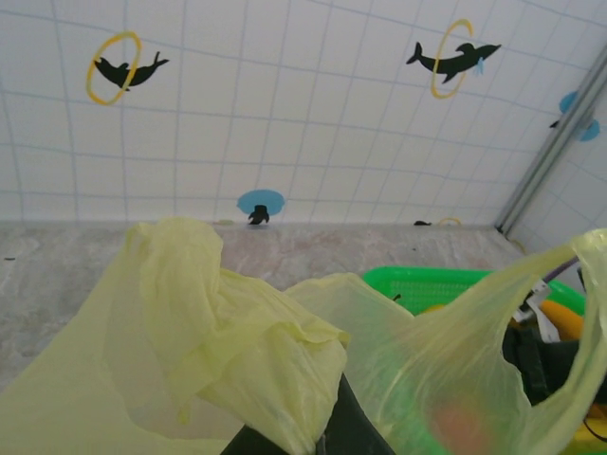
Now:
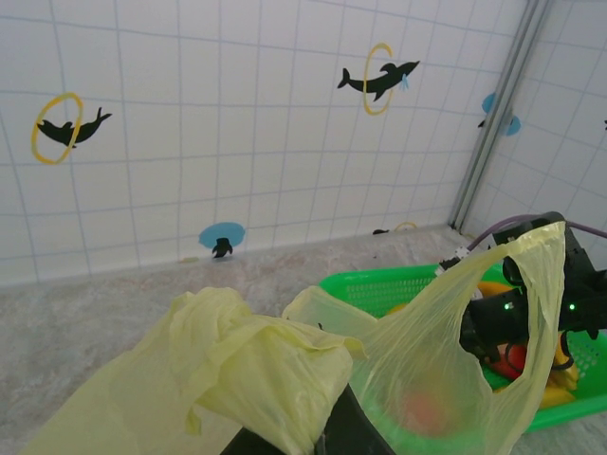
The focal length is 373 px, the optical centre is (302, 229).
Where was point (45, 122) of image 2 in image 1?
[102, 60]
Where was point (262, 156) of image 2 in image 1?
[314, 127]
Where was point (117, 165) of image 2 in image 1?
[167, 115]
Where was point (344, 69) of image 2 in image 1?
[417, 43]
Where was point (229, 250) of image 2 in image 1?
[265, 219]
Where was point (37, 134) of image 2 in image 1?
[93, 71]
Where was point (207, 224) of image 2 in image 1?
[247, 188]
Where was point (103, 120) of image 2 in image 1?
[160, 66]
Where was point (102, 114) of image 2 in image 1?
[160, 59]
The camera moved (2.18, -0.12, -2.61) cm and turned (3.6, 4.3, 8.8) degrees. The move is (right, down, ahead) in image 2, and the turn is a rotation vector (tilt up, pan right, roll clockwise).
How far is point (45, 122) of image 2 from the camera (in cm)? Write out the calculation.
In image 1: (102, 60)
Lens distortion: small
With the camera's turn undone = (102, 60) rotated by (-3.6, -4.3, -8.8) degrees = (47, 115)
Disparity in y = 115 − 122 = -7 px, too small to triangulate
Depth by eye ≈ 50.4 cm
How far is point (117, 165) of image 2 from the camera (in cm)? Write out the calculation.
In image 1: (167, 115)
Lens distortion: small
With the camera's turn undone = (167, 115) rotated by (-3.6, -4.3, -8.8) degrees = (122, 161)
Disparity in x = 122 − 117 = 5 px, too small to triangulate
Depth by eye ≈ 57.3 cm
